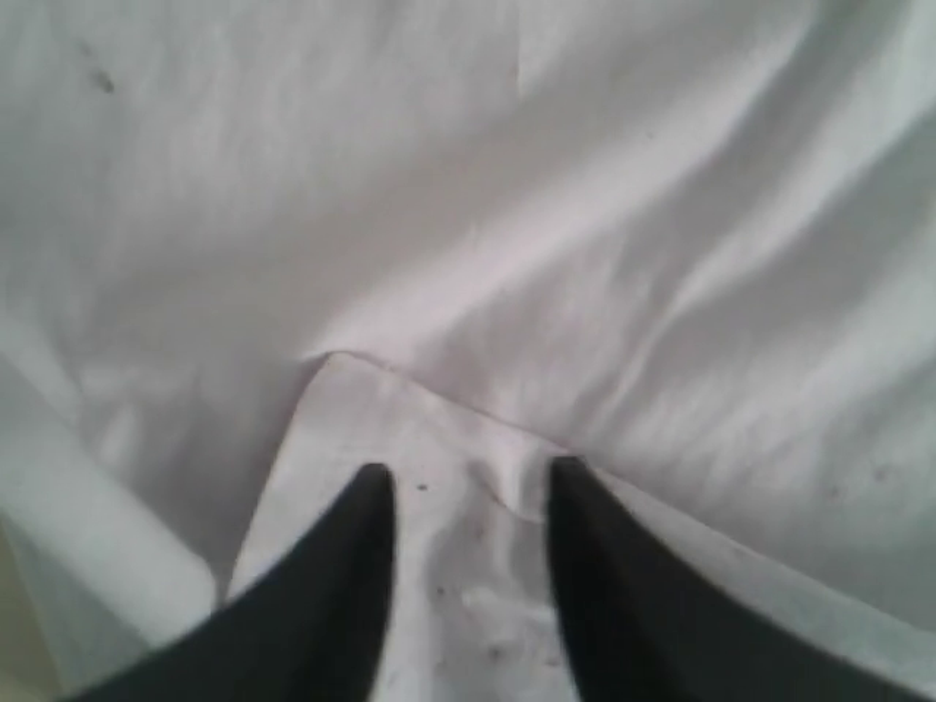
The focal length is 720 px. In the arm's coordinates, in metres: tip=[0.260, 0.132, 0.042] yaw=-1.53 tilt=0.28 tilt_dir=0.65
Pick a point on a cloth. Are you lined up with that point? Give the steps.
Cloth: at (632, 225)
Going straight down, the gripper lands at: (500, 446)
Error right in the image ≈ 0.027 m
Error up in the image ≈ 0.050 m
Image right, in the arm's axes = (cos(yaw), sin(yaw)) = (cos(-1.53), sin(-1.53)) = (0.041, -0.999)
Image up, in the arm's axes = (-sin(yaw), cos(yaw)) = (0.999, 0.041)
Move = error right × image right + error up × image up = 0.027 × (0.041, -0.999) + 0.050 × (0.999, 0.041) = (0.051, -0.025) m
Target = tip + move = (0.260, 0.132) + (0.051, -0.025) = (0.311, 0.107) m
Distance to move = √(0.051² + (-0.025)²) = 0.057 m
Lined up (within 0.02 m)? 0.057 ≥ 0.02, so no
